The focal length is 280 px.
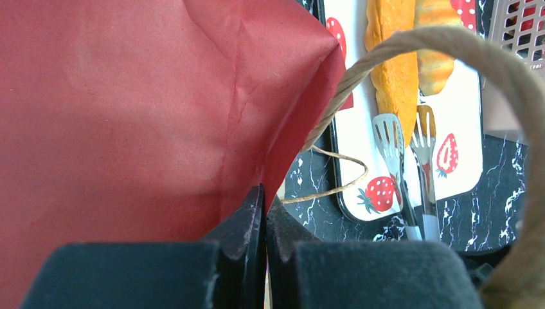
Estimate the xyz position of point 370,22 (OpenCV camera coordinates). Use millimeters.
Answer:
(120, -156, 321)

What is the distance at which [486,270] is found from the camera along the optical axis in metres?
0.261

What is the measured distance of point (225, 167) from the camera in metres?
0.191

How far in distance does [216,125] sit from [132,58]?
0.069m

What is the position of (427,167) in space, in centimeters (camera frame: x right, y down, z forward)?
(20.8, 1.3, 36.0)

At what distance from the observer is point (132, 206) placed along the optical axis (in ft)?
0.592

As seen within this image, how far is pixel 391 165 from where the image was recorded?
0.346 meters

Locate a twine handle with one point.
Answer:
(450, 45)

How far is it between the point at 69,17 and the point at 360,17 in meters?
0.304

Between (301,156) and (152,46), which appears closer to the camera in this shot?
(152,46)

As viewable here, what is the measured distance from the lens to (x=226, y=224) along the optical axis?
94 mm

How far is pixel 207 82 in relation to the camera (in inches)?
7.42

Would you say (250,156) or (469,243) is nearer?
(250,156)

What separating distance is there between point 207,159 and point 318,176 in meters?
0.183

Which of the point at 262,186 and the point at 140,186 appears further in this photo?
the point at 140,186

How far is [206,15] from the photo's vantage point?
18.5 cm

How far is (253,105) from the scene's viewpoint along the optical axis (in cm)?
18.8

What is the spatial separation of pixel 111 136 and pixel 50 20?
3.12 inches
